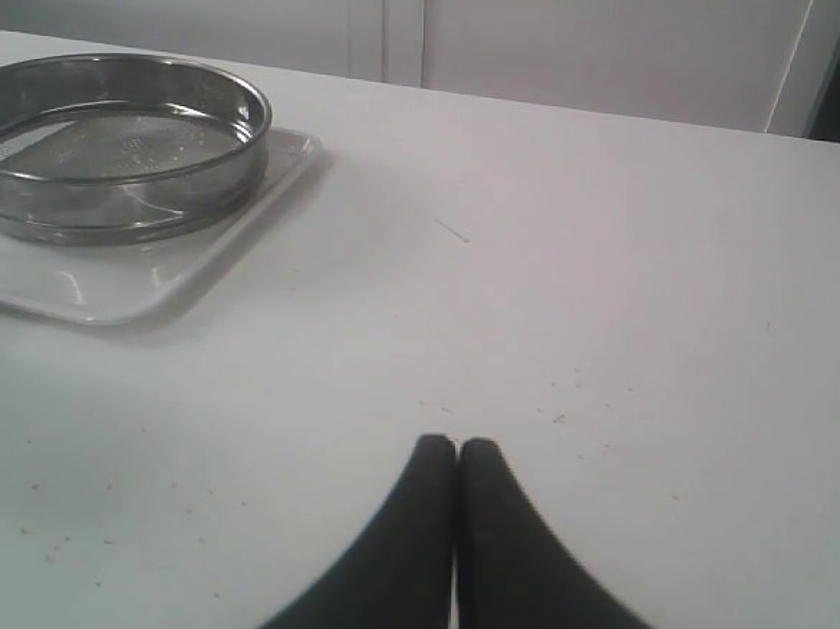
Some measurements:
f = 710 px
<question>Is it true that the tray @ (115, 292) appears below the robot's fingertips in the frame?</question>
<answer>No.</answer>
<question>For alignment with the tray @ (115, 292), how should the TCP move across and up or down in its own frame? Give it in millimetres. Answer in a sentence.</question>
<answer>To center the tray @ (115, 292) on the tool axis, the gripper moves 190 mm to the left and 65 mm down.</answer>
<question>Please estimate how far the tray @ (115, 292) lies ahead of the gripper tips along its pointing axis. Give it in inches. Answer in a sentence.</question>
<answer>The fingertips would draw even with the tray @ (115, 292) after a forward move of 11.1 in.</answer>
